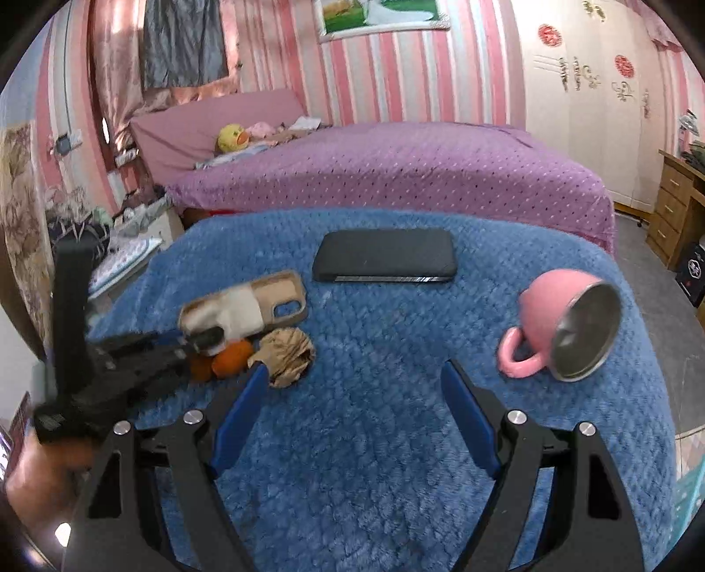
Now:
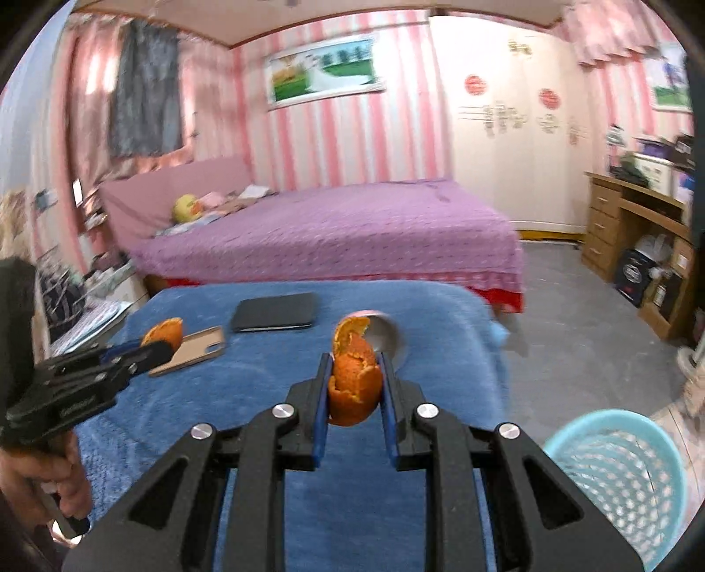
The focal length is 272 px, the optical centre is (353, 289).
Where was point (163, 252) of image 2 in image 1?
[205, 183]
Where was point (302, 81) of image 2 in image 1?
[356, 14]
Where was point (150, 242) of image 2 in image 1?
[189, 174]
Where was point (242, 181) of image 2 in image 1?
[292, 113]
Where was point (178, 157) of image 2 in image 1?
[221, 87]
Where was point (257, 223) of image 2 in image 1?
[315, 151]
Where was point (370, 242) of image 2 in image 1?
[459, 178]
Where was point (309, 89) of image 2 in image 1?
[365, 22]
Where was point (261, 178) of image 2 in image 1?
[313, 111]
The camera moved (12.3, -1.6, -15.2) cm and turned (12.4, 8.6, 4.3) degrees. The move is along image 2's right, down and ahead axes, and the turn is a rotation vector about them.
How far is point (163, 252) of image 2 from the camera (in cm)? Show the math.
Match in image 1: (205, 183)
Lens distortion: too large to triangulate
Estimated depth ≈ 123.1 cm
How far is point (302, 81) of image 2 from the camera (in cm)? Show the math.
Match in image 1: (356, 14)
Lens distortion: too large to triangulate
Estimated depth ≈ 227.3 cm
